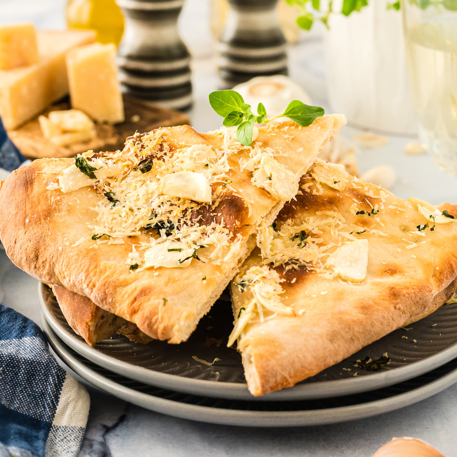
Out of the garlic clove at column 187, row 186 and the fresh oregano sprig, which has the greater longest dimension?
The fresh oregano sprig.
